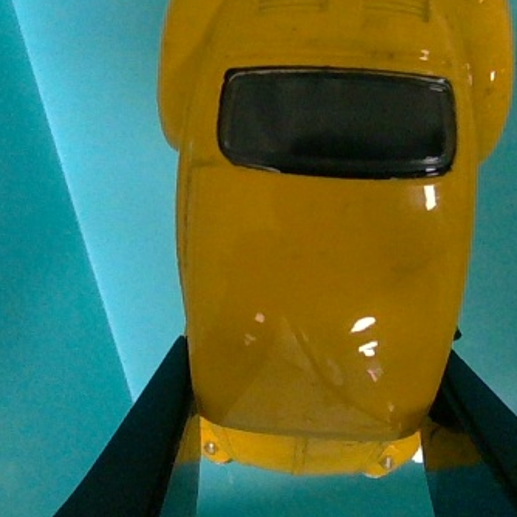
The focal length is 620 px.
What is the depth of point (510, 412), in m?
0.074
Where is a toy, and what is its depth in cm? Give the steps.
Position in the image: (336, 71)
Opposite edges: (178, 173), (475, 173)
Size in the image = 475 - 178 = 297 px
True size: about 3.5 cm
Distance from the camera = focal length * true size / size in the image = 620 * 3.5 / 297 = 7.3 cm
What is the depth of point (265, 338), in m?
0.074
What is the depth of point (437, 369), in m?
0.076
